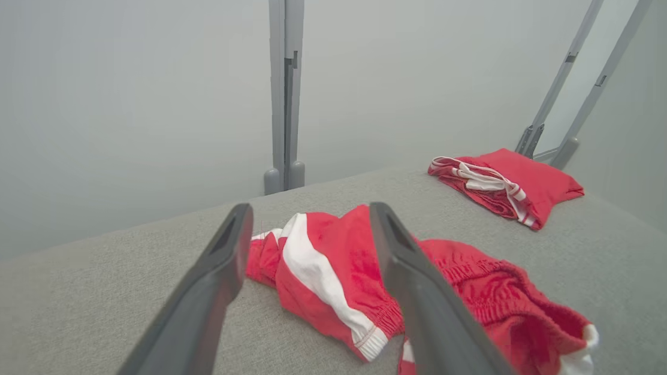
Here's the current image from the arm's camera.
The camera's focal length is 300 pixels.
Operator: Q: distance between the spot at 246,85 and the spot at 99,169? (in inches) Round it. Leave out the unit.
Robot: 13
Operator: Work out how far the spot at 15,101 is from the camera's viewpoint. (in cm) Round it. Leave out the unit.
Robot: 41
